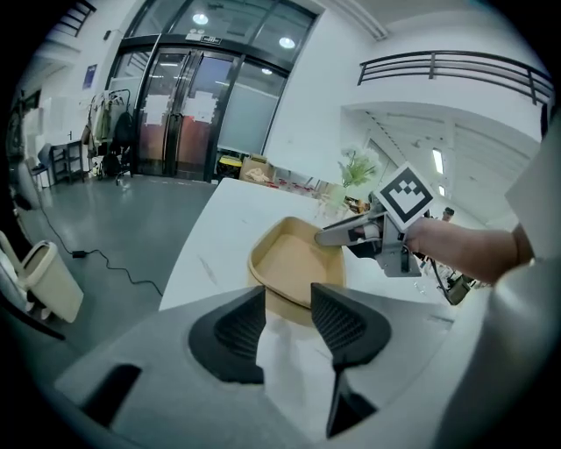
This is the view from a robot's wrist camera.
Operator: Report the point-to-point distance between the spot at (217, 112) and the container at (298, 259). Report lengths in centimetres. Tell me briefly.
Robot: About 286 cm apart.
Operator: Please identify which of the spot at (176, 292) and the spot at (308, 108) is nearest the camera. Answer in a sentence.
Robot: Pretty sure it's the spot at (176, 292).
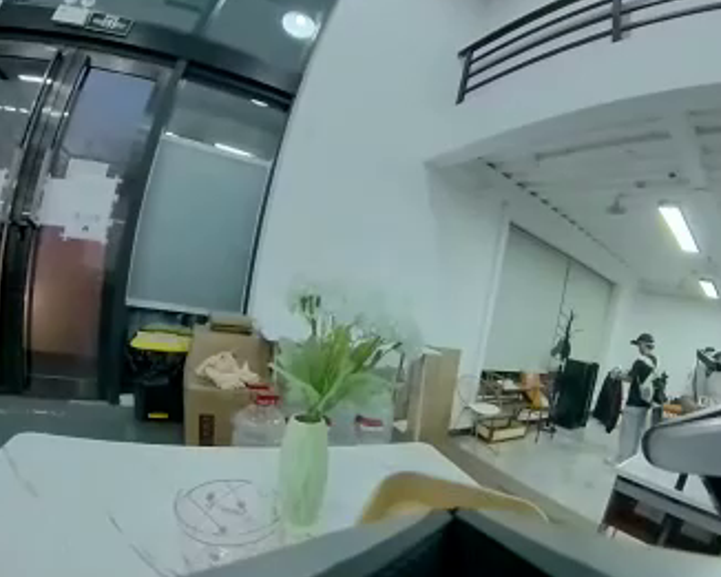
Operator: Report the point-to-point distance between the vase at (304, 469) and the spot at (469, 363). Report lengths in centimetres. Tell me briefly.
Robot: About 333 cm apart.
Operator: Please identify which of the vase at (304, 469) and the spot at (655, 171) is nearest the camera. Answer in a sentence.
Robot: Pretty sure it's the vase at (304, 469).
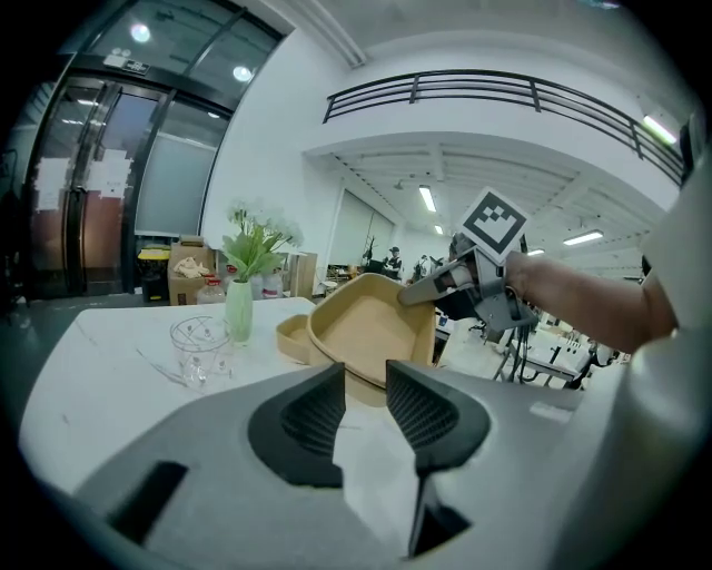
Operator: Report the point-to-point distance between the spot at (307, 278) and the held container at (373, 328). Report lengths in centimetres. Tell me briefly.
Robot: About 310 cm apart.
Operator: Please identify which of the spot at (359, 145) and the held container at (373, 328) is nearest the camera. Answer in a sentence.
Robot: Pretty sure it's the held container at (373, 328).
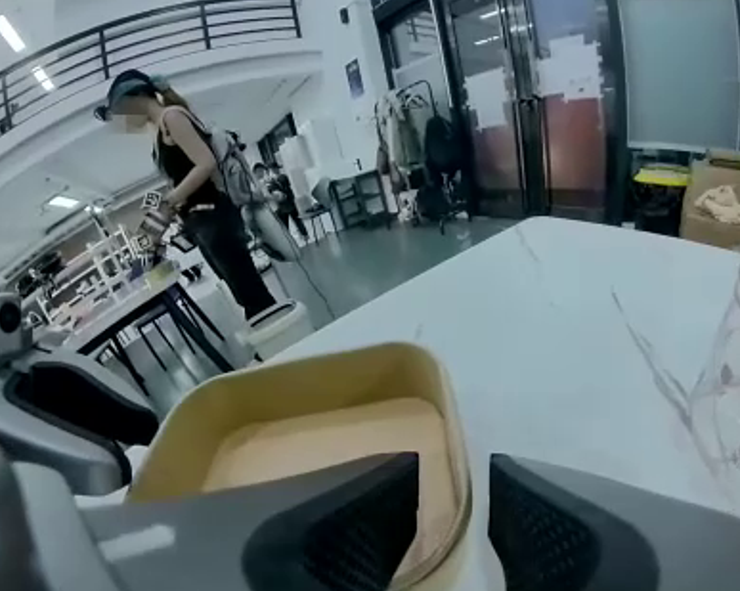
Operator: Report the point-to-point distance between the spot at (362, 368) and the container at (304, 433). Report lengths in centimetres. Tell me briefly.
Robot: About 6 cm apart.
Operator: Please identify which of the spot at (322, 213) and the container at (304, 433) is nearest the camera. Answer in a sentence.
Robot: Pretty sure it's the container at (304, 433).
